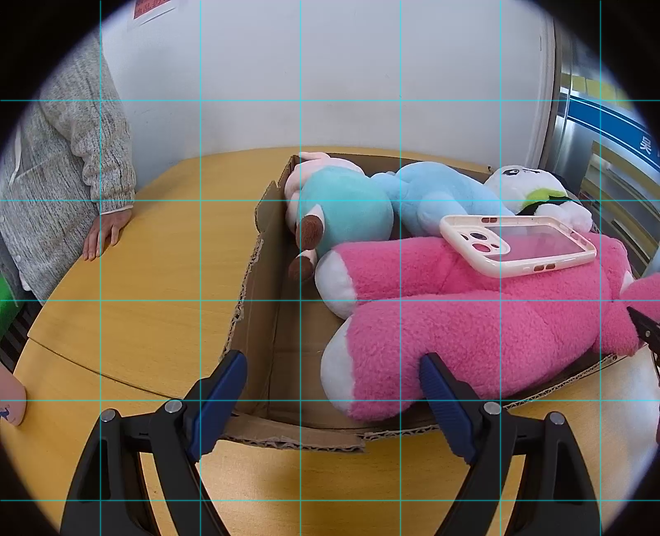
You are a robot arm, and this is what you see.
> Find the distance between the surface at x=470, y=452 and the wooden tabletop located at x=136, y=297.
32.8 centimeters.
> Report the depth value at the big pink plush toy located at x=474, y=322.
11.8 centimeters.
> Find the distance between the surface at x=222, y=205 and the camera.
39.5 centimeters.
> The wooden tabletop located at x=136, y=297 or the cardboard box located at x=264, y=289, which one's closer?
The cardboard box.
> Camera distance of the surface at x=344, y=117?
63.8 centimeters.
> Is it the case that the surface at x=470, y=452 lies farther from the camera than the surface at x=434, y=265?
No.
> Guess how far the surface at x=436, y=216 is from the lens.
20.0 centimeters.
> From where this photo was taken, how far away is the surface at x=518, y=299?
12.5 centimeters.
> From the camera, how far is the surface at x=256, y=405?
15.0 centimeters.
